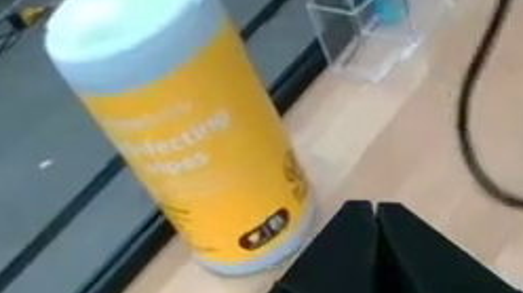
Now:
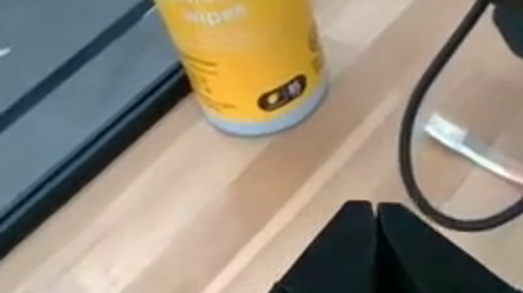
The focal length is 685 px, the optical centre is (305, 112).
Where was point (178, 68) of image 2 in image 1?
[160, 211]
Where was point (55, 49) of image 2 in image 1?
[94, 156]
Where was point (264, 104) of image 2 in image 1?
[246, 243]
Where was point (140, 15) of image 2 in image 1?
hidden
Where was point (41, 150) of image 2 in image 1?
[85, 261]
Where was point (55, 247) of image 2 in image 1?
out of view
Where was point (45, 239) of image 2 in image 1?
out of view
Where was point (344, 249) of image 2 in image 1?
on the gripper
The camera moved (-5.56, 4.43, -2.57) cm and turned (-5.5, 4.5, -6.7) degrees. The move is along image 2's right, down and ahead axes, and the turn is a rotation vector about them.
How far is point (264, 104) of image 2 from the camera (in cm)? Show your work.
Same point in image 1: (246, 243)
Lens distortion: small
Corrected for the turn = (246, 243) rotated by (5.5, -4.5, 6.7) degrees = (181, 166)
Shift in x = 181 - 264 = -83 px
Pixels from centre = 181 - 305 = -124 px
Depth = (focal length · move right - pixels from centre · move ahead) / shift = (685 · (-5.56) - (-124) · (-2.57)) / (-83) = (-3808.6 - 318.68) / (-83) = -4127.28 / (-83) = 49.7 cm
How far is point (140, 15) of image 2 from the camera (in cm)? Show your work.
Same point in image 1: hidden, so can't triangulate
Estimated depth ≈ 214.0 cm
